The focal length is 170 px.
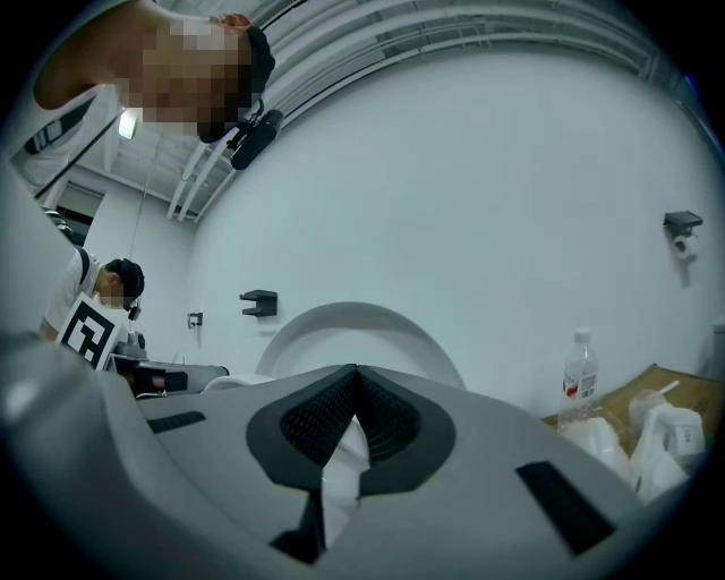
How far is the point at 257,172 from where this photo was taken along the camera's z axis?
1.129 meters

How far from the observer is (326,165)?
2.361 ft

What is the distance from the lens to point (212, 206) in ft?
5.396

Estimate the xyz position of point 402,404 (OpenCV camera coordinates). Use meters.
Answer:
(0.019, 0.053, 0.065)

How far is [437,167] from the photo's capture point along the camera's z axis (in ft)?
1.527

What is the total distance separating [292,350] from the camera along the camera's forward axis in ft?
0.906

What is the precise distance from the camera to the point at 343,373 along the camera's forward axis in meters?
0.094

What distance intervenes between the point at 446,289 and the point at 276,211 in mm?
892

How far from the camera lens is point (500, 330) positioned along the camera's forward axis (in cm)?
32.0

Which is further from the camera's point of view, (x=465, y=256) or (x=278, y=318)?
(x=278, y=318)

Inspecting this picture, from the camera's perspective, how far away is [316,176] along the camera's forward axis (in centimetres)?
73.7

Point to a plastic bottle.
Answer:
(579, 380)

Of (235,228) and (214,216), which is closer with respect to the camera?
(235,228)

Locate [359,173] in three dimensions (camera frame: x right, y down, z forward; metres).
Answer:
(-0.001, -0.441, 0.611)

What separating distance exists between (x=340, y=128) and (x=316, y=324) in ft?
3.465

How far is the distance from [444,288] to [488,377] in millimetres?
239

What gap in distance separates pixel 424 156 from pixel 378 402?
69.0cm

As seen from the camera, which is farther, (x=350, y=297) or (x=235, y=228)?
(x=235, y=228)
